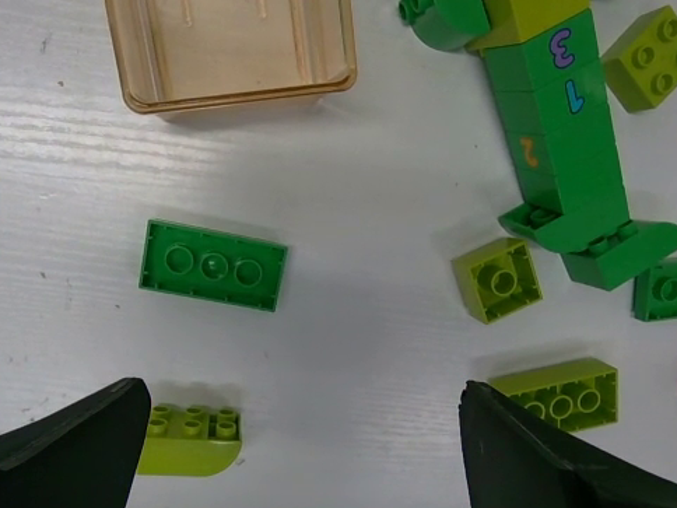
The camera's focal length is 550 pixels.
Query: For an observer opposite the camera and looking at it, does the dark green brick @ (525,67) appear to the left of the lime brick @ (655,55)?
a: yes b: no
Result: b
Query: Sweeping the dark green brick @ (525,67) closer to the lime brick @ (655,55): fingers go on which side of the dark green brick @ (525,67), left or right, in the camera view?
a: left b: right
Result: a
